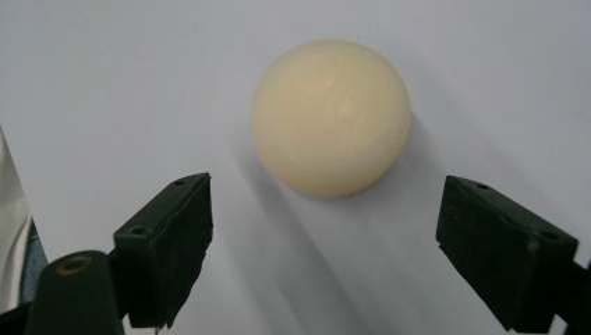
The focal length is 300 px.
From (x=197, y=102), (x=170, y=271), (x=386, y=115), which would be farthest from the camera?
(x=197, y=102)

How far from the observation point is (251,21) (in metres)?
0.177

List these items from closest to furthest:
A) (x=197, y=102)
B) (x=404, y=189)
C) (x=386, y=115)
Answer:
1. (x=386, y=115)
2. (x=404, y=189)
3. (x=197, y=102)

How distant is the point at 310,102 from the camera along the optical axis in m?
0.118

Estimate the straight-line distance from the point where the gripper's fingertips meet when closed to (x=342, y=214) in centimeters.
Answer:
3.1

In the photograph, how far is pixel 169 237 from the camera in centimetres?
6.3

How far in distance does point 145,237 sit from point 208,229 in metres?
0.025

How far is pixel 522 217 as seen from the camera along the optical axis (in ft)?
0.227

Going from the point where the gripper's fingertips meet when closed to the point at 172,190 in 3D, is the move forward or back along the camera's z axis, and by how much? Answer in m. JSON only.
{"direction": "back", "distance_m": 0.035}

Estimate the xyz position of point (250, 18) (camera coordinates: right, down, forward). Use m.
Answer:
(-0.026, -0.087, 0.178)

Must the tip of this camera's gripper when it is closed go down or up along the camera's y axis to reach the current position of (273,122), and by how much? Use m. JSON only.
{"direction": "up", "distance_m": 0.024}

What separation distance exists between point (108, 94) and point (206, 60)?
5.9 cm

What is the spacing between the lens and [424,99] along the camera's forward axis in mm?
152

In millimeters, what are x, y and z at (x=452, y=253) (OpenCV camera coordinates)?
(46, 25, 88)

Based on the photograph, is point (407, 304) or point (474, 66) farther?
point (474, 66)

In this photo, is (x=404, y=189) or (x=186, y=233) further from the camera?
(x=404, y=189)

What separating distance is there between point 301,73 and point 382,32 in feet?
0.238

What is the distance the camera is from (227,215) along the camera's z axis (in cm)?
14.1

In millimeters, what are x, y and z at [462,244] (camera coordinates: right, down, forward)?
(46, 22, 84)

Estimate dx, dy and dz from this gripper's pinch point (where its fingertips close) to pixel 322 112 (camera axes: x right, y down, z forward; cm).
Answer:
(0.2, -2.8, 0.4)

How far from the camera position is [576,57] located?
0.152 meters

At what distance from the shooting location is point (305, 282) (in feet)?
0.424

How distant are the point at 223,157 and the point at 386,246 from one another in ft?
0.286

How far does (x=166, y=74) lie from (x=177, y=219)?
130 mm

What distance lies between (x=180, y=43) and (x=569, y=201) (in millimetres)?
210

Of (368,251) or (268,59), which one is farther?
(268,59)

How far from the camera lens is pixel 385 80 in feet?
0.395
